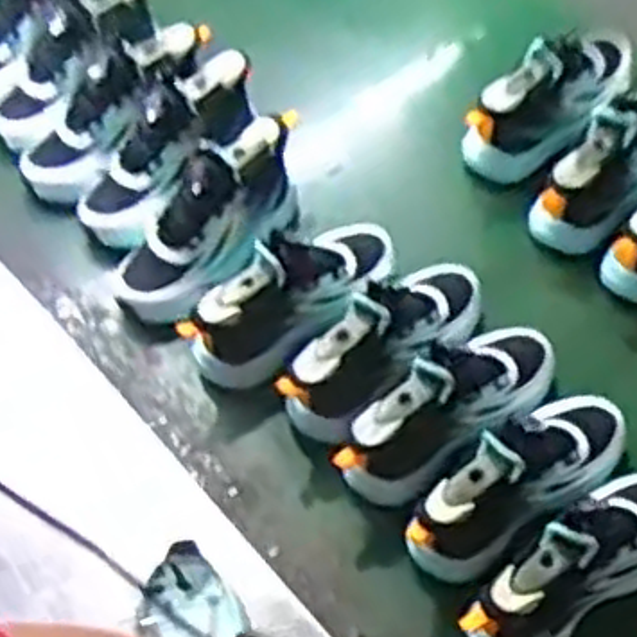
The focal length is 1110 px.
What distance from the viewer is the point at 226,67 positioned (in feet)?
3.679

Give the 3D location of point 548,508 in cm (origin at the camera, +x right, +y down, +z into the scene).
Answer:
(18.5, 15.3, 88.1)

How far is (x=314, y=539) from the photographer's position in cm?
92.7

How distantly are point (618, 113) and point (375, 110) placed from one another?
44.0cm

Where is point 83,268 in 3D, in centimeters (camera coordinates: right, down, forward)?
(-24.0, -5.0, 114.5)

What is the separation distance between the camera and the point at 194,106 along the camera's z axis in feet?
3.596

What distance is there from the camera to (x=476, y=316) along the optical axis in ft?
3.346

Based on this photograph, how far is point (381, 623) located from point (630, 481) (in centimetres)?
23.7

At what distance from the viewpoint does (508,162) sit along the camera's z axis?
1139 mm

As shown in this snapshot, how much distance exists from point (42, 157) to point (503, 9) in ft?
1.859

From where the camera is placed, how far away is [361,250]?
107.2 cm

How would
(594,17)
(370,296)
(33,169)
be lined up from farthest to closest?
1. (594,17)
2. (33,169)
3. (370,296)

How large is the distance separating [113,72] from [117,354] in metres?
0.297

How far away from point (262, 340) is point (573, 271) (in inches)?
12.76

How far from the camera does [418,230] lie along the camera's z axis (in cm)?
150.4

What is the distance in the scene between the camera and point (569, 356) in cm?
102.3

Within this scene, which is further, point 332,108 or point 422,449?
point 332,108

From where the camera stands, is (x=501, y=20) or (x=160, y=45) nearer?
(x=160, y=45)

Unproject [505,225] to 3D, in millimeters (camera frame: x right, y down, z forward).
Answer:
(195, -96, 1186)

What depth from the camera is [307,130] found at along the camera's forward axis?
4.745 ft

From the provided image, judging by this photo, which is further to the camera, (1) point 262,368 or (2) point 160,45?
(2) point 160,45

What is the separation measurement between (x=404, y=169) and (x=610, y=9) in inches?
12.47

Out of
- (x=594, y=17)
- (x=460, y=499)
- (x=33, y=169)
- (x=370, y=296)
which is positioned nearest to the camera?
(x=460, y=499)
